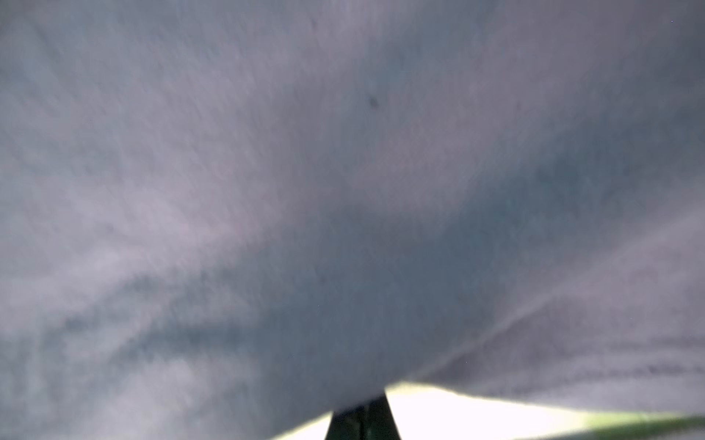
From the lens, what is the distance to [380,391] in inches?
3.08

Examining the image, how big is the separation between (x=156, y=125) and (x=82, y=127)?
24mm

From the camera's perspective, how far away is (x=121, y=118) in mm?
80

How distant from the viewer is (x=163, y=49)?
0.077 meters

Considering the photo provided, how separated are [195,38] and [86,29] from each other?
35 millimetres

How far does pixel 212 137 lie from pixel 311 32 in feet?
0.143

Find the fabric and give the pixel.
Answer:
(305,190)

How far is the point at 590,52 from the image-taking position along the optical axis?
7.1 cm

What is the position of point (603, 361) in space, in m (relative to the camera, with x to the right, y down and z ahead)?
(0.084, 0.043, 0.084)

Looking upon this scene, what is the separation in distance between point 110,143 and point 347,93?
0.258ft

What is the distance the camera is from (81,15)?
0.076 meters

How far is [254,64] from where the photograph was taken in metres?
0.077

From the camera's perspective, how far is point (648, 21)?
69 mm

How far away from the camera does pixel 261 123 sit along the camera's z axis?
8.0cm

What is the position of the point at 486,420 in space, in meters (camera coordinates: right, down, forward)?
(0.049, 0.069, 0.094)
